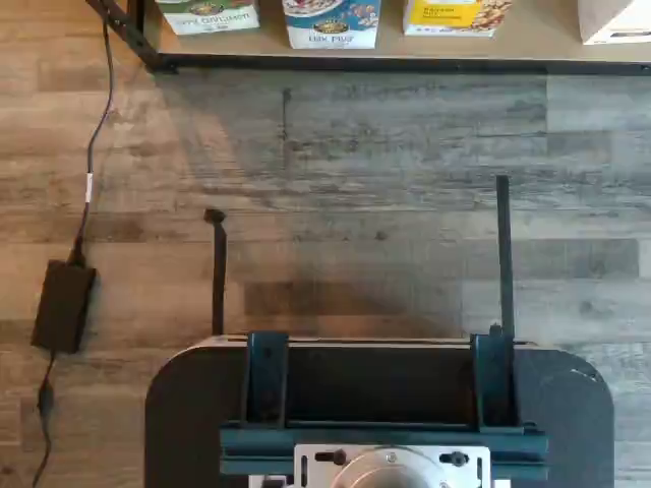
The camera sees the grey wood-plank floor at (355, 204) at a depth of 38.9in.
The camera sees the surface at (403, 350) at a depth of 26.0in.
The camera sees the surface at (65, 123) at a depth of 39.5in.
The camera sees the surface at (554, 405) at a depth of 25.9in.
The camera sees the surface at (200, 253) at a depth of 39.2in.
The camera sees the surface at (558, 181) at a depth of 38.6in.
